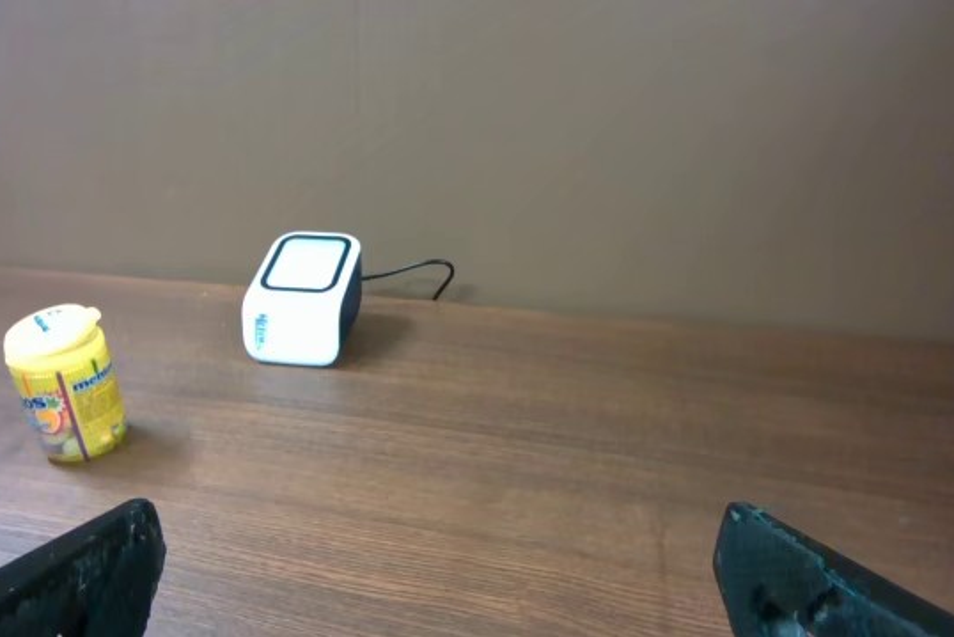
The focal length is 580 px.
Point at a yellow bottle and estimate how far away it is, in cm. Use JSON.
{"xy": [57, 353], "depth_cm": 36.2}
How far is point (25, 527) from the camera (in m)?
0.342
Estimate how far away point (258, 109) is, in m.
0.616
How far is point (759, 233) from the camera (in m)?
0.572
